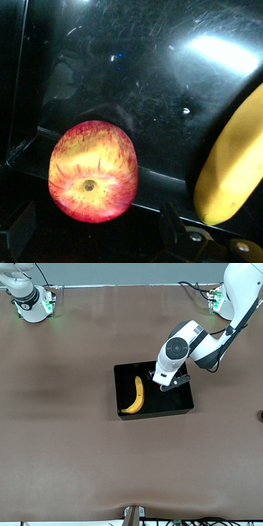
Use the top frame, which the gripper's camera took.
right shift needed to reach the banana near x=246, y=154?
Yes.

